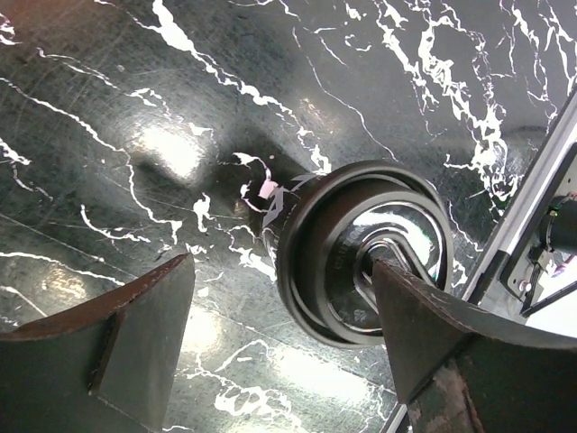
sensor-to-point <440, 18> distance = 278 millimetres
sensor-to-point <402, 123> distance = 283 millimetres
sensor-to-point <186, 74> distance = 196 millimetres
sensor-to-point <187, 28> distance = 191 millimetres
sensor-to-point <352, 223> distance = 153 millimetres
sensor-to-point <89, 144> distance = 181 millimetres
